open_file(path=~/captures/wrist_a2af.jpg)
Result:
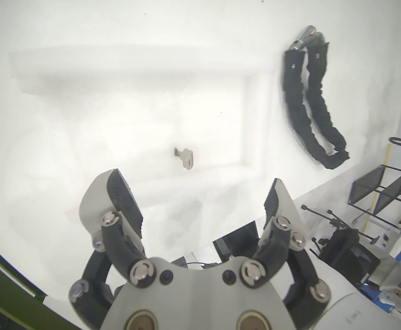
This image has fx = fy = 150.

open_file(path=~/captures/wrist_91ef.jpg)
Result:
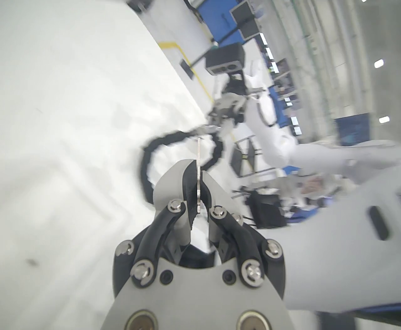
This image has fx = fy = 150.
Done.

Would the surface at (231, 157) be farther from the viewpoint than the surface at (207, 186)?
yes
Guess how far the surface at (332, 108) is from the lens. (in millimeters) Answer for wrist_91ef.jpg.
about 4304 mm
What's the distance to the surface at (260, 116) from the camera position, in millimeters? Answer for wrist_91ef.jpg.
about 386 mm
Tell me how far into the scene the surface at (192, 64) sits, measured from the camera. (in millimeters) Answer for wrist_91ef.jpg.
about 2293 mm
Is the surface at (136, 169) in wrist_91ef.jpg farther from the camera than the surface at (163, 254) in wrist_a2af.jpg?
yes
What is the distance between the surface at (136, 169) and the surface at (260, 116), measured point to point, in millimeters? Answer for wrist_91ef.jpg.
about 339 mm
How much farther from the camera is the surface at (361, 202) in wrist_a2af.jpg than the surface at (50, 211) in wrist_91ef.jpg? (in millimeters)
1725 mm
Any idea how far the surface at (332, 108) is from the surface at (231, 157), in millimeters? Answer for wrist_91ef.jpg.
about 4255 mm
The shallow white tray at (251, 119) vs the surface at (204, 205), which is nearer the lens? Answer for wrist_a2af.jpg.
the shallow white tray at (251, 119)
